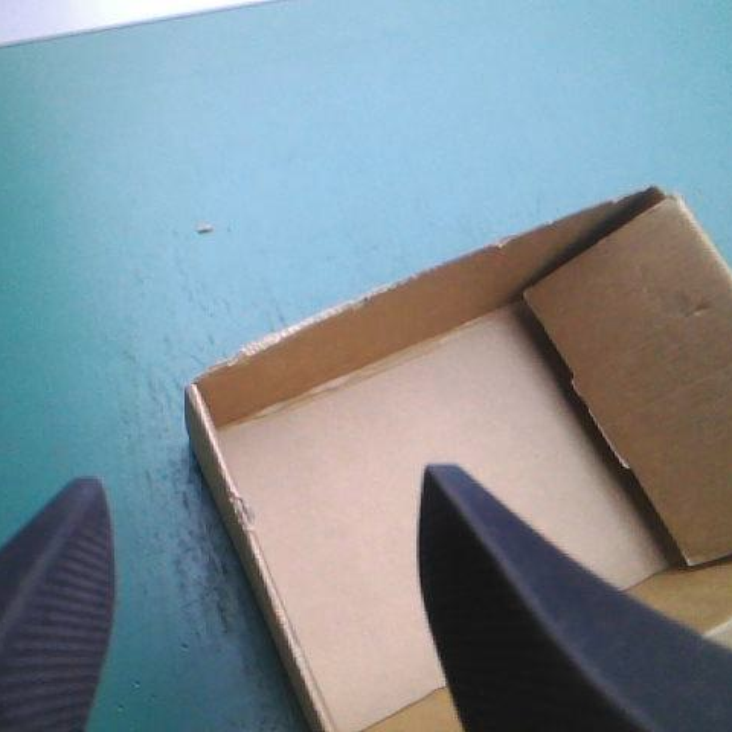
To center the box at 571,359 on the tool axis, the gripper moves 19.3 cm right and 11.1 cm down.
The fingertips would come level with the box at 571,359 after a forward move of 32.6 cm.
